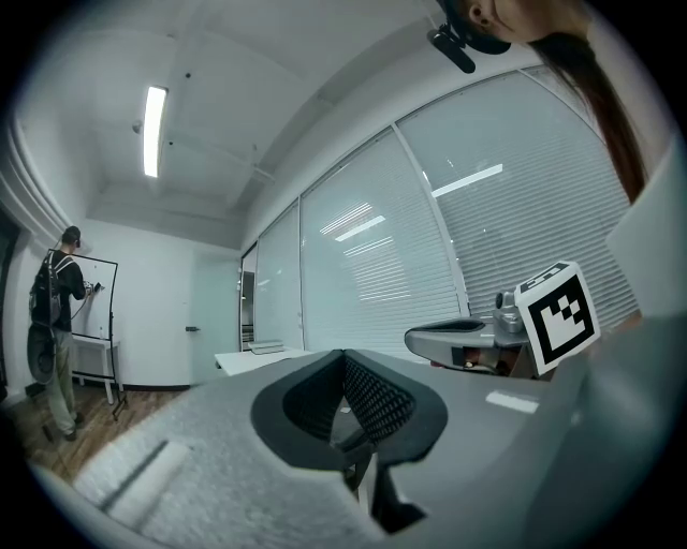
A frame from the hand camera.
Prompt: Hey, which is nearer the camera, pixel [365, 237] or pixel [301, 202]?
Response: Pretty sure it's pixel [365, 237].

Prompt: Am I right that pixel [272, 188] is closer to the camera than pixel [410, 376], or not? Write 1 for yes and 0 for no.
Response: 0

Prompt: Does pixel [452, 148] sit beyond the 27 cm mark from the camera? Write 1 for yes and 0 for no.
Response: 1

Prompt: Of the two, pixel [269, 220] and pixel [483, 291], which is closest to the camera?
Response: Pixel [483, 291] is the nearer one.

